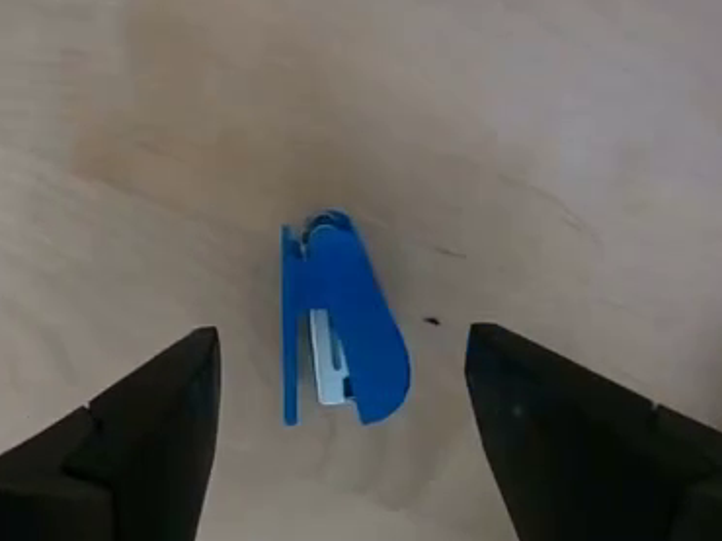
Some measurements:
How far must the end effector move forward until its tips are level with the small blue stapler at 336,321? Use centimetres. 0.6 cm
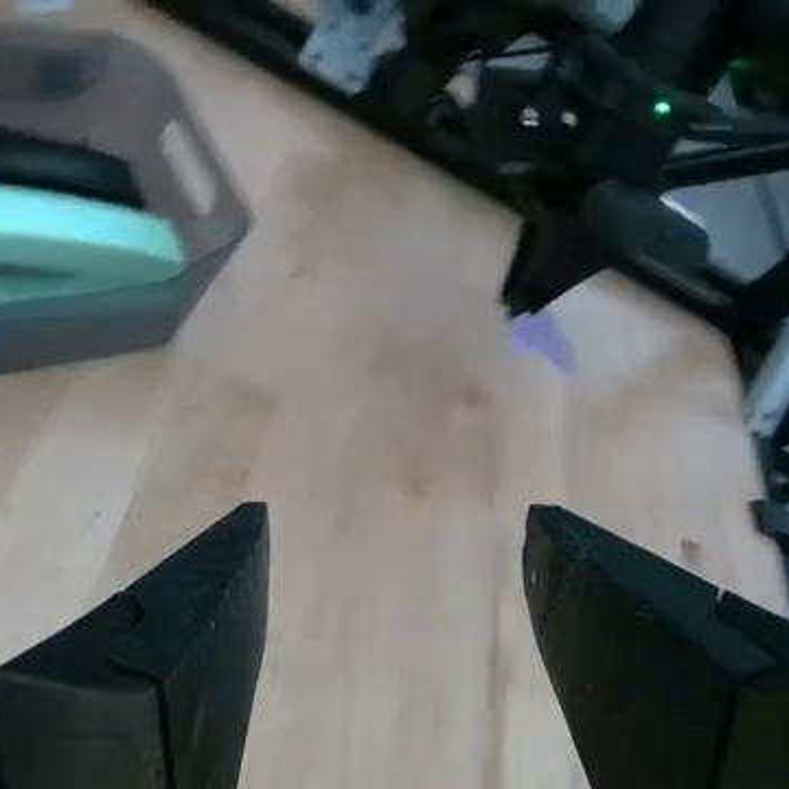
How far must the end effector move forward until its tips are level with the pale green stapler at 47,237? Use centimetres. 20.4 cm
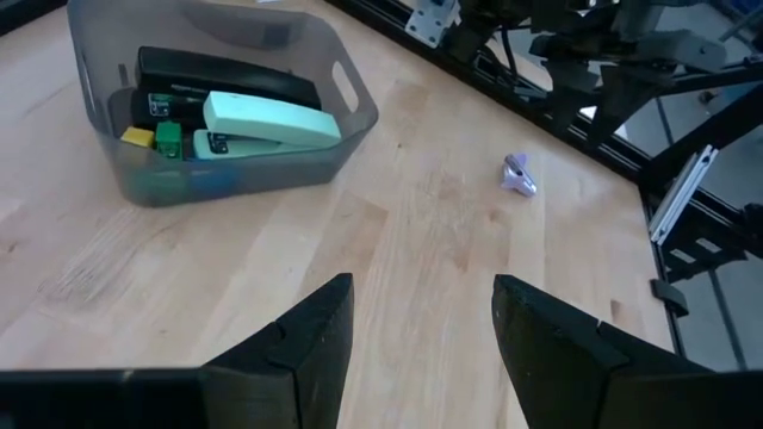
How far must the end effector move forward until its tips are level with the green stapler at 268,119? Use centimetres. 21.3 cm
